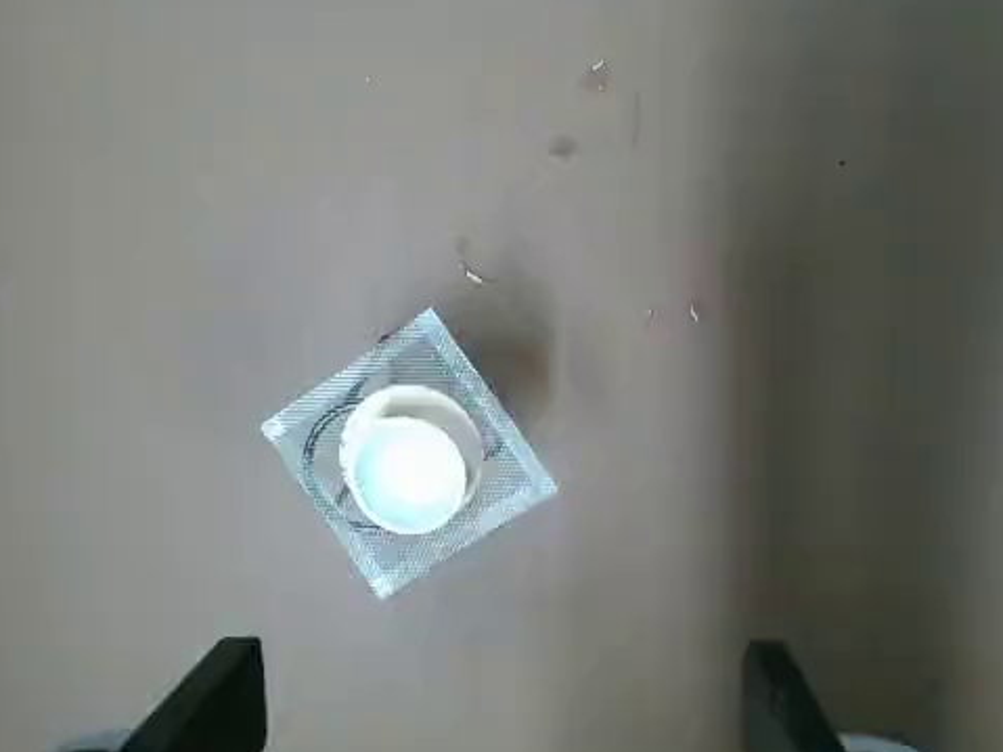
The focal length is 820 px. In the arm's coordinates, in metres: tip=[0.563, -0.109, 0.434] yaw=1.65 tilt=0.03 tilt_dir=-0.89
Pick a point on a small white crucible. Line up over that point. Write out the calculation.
Small white crucible: pixel (407, 459)
Where the gripper would land: (564, 373)
Gap right in the image ≈ -0.083 m
Gap up in the image ≈ -0.030 m
Image right, in the arm's axes = (cos(yaw), sin(yaw)) = (cos(1.65), sin(1.65)) = (-0.079, 0.997)
Image up, in the arm's axes = (-sin(yaw), cos(yaw)) = (-0.997, -0.079)
Move = gap right × image right + gap up × image up = -0.083 × (-0.079, 0.997) + (-0.030) × (-0.997, -0.079) = (0.036, -0.080) m
New position = tip + move = (0.563, -0.109) + (0.036, -0.080) = (0.599, -0.189) m
Distance to move = √(0.036² + (-0.080)²) = 0.088 m
Lined up already (within 0.02 m)? 0.088 ≥ 0.02, so no
